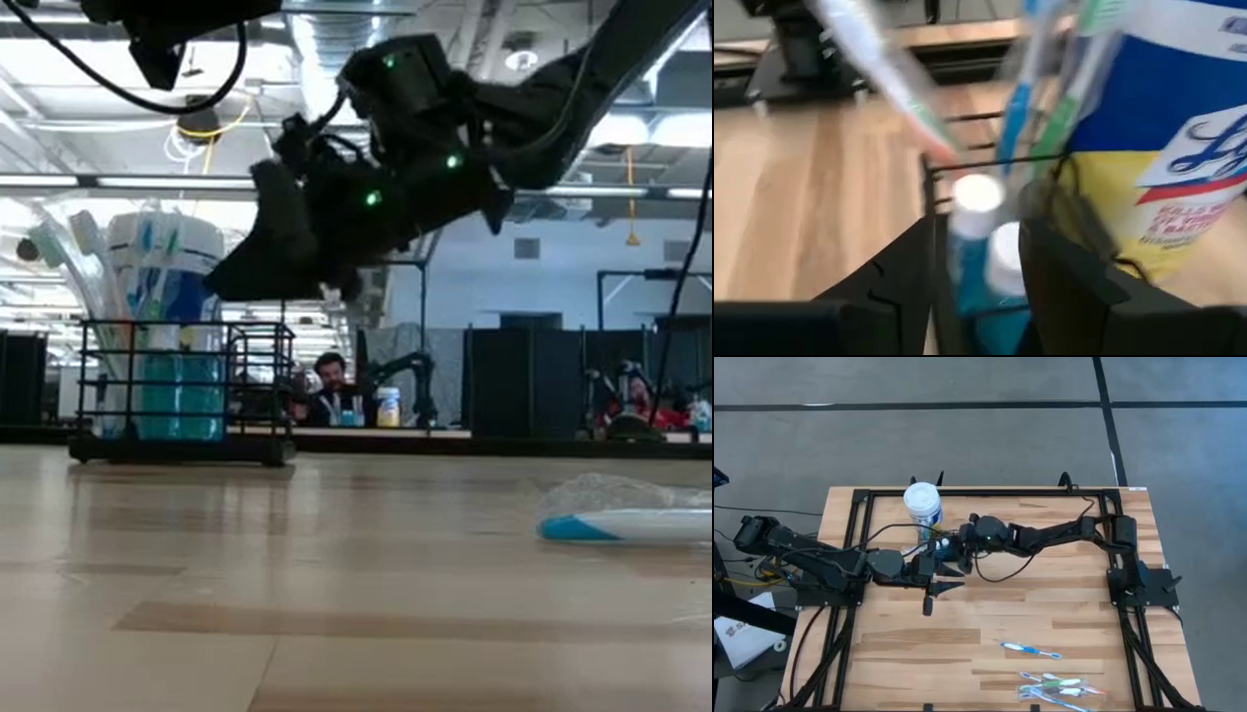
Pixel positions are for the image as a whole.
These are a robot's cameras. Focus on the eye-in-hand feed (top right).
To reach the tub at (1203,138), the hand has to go right.
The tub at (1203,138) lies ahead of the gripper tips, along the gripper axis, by 4.4 centimeters.
